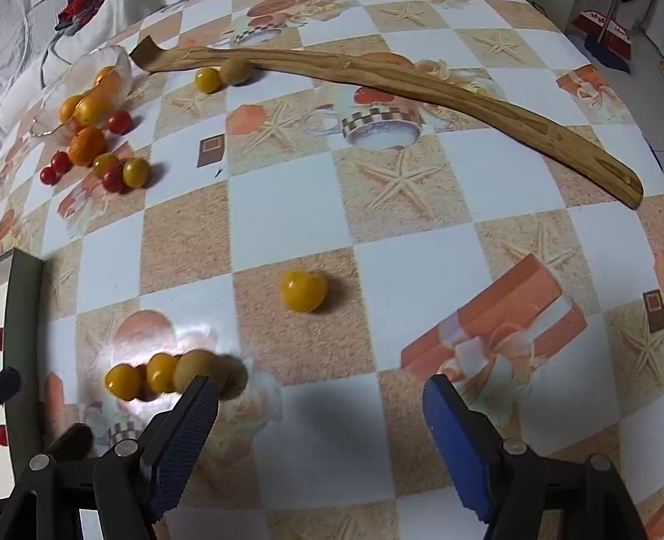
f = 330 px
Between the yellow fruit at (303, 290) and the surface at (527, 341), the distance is 11.3 centimeters.
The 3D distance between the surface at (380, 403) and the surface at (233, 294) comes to 9.4 centimeters.
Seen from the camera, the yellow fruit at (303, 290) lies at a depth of 14.8 centimeters.
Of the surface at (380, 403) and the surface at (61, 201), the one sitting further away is the surface at (61, 201).
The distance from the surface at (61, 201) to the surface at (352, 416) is 30.4 centimeters.
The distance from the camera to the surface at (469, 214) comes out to 16.7 centimeters.
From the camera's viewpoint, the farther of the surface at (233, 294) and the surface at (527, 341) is the surface at (233, 294).
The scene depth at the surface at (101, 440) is 15.4 centimeters.
